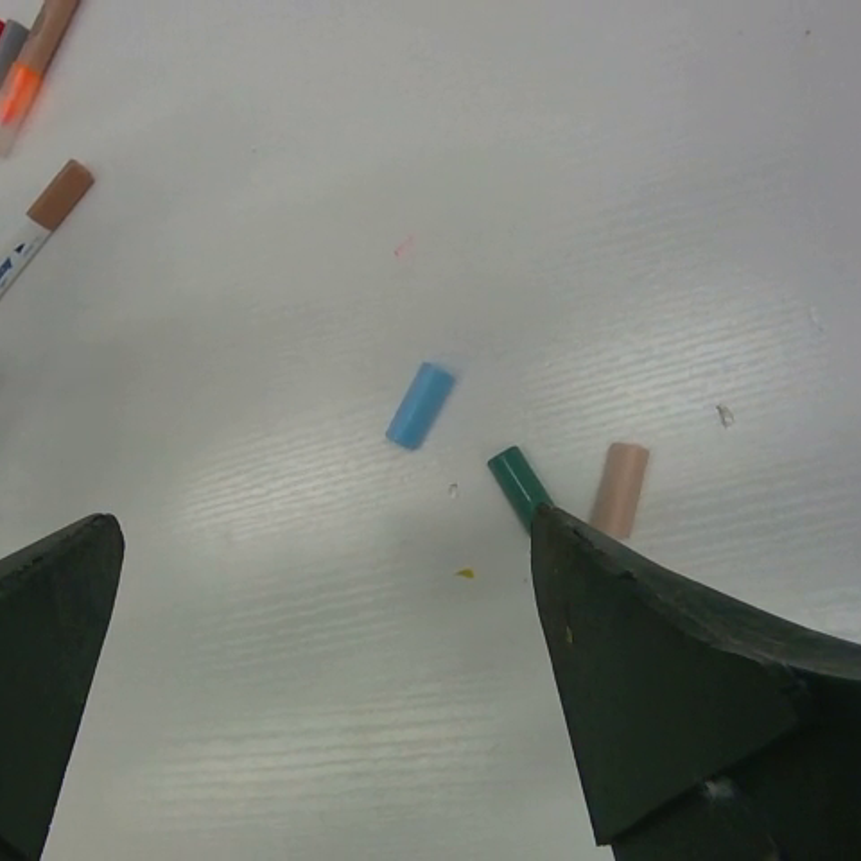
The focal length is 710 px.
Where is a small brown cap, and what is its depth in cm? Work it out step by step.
Position in the image: (70, 183)
Opposite edges: (38, 223), (84, 168)
Apparent size = √((84 - 38)² + (223 - 168)²) = 72 px
Real size ≈ 3.1 cm
Distance from the camera = focal length × real size / apparent size = 710 × 3.1 / 72 = 30.6 cm
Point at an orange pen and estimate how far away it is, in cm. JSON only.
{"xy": [15, 112], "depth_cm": 31.1}
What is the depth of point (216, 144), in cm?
28.7
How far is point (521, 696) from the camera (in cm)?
24.0
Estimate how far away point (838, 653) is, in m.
0.074
